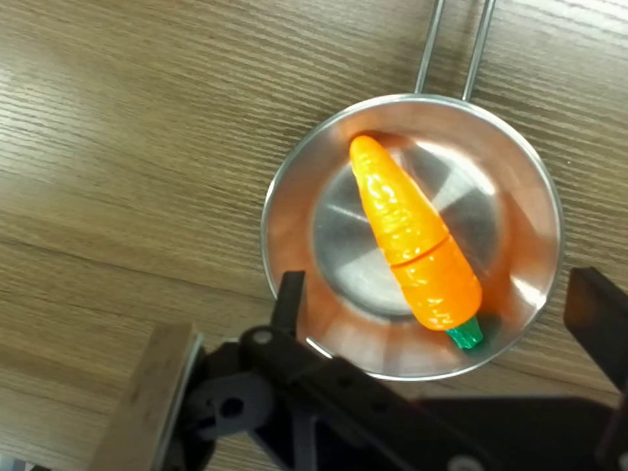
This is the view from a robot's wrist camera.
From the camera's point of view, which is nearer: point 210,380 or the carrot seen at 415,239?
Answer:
point 210,380
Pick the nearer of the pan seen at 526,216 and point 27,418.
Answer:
the pan seen at 526,216
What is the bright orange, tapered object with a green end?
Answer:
A toy carrot
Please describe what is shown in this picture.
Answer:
The picture shows an orange toy carrot lying in a shiny silver pan on a wood-grained surface, with parts of a dark gripper visible at the lower edge.
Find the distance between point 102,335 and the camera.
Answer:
about 29.3 cm
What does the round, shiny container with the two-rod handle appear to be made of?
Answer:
It appears to be made of metal.
